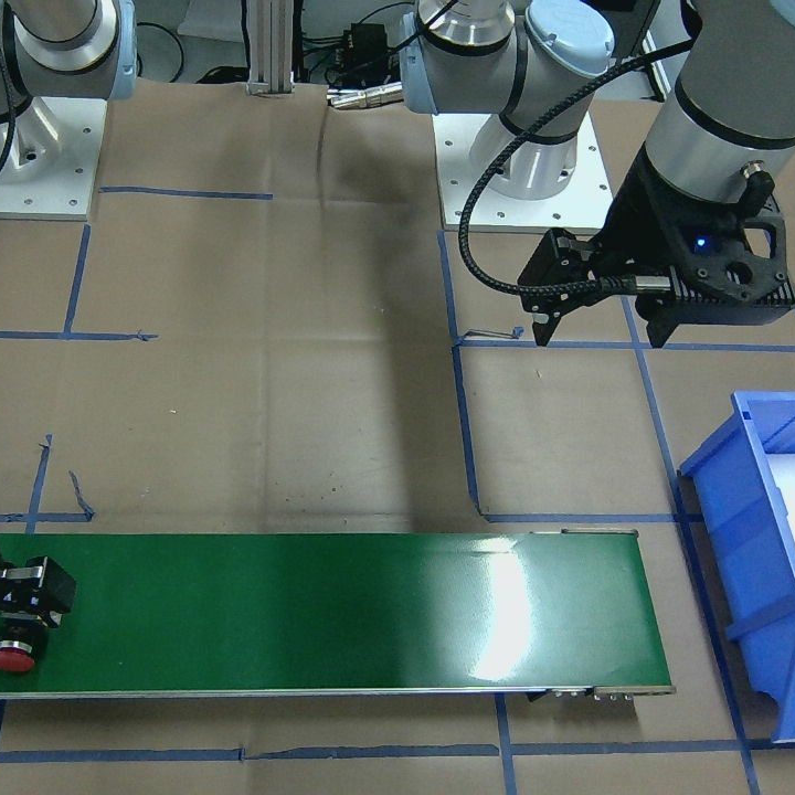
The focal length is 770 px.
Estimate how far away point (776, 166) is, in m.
0.41
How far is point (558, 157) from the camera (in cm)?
105.8
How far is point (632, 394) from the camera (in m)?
0.96
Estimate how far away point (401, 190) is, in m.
1.10
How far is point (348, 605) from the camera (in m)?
0.74
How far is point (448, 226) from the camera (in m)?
1.08
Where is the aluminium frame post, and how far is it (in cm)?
(272, 22), 108.9 cm
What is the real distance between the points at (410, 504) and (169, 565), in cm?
27.9
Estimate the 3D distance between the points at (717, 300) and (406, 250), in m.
0.66
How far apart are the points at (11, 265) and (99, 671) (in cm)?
56.8
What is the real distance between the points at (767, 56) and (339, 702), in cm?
64.0
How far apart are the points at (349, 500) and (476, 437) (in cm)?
17.3
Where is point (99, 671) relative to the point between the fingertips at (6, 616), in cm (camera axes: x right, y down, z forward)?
8.1, 5.3, 0.9
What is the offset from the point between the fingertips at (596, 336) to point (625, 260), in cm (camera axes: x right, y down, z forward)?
-1.3, -4.2, -9.1
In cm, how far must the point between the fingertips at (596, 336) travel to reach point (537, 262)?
10.3
